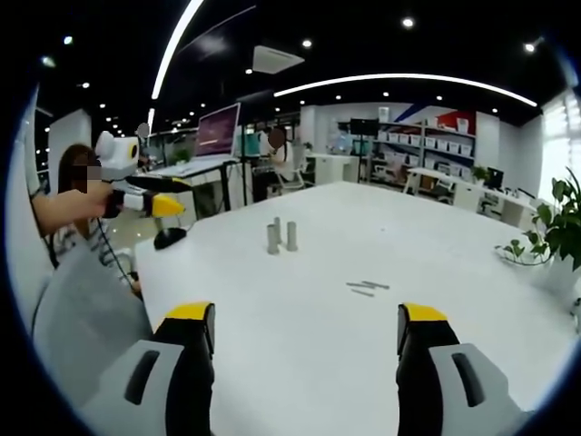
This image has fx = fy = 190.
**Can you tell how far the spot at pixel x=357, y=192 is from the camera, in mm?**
960 mm

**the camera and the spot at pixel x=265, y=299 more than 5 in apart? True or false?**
true

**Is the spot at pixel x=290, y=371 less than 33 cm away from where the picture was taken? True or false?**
true

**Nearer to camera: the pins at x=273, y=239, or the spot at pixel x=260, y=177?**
the pins at x=273, y=239

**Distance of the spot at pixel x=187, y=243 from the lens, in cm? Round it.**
44 cm

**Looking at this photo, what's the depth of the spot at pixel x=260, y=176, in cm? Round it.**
257 cm

